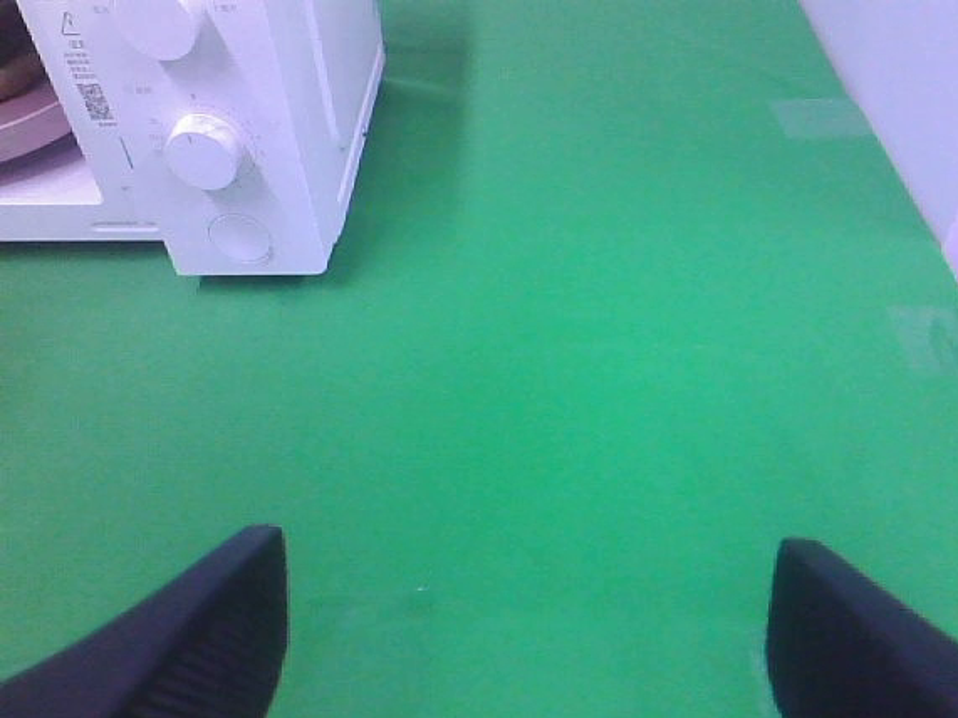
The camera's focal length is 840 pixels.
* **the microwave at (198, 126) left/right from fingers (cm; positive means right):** -16.4
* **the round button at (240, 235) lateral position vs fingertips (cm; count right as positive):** -16.3
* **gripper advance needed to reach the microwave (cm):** 34.5
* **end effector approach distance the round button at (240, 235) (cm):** 38.4
